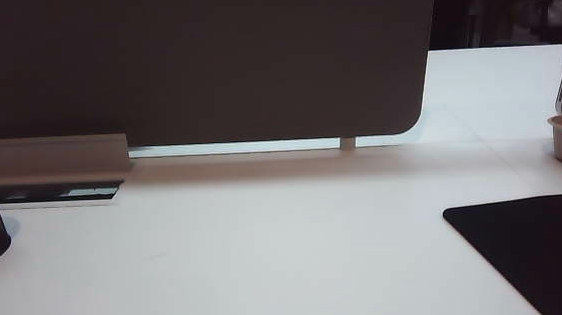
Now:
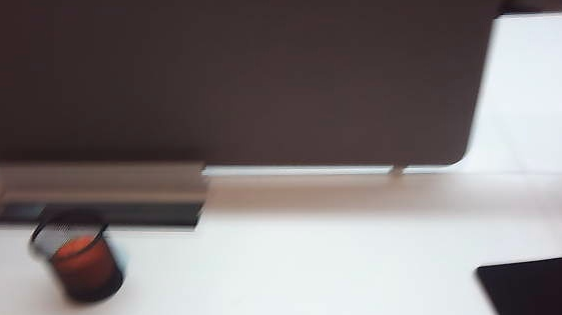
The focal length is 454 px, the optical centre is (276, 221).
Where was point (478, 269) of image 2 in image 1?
[445, 211]
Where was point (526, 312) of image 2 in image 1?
[511, 244]
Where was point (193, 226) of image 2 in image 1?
[110, 197]
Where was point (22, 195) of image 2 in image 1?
out of view
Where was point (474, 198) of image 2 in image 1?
[433, 160]
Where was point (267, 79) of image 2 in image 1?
[195, 24]
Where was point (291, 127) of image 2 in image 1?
[225, 87]
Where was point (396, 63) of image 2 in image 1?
[334, 2]
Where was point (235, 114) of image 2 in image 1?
[161, 71]
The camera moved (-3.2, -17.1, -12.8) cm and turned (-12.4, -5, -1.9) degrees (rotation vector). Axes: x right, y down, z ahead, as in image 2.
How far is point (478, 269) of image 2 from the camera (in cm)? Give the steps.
Same point in image 1: (445, 211)
Lens distortion: small
Without the rotation = (445, 211) rotated by (12.4, 5, 1.9) degrees = (499, 115)
Shift in y = 115 - 269 = -154 px
Pixels from centre = 115 - 221 = -106 px
Depth = (focal length * move down - pixels from centre * move ahead) / shift = (454 * (-17.1) - (-106) * (-12.8)) / (-154) = (-7763.4 - 1356.8) / (-154) = -9120.2 / (-154) = 59.2 cm
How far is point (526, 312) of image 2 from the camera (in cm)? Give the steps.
Same point in image 1: (511, 244)
Lens distortion: small
Without the rotation = (511, 244) rotated by (12.4, 5, 1.9) degrees = (568, 153)
Shift in y = 153 - 312 = -159 px
Pixels from centre = 153 - 221 = -68 px
Depth = (focal length * move down - pixels from centre * move ahead) / shift = (454 * (-17.1) - (-68) * (-12.8)) / (-159) = (-7763.4 - 870.4) / (-159) = -8633.8 / (-159) = 54.3 cm
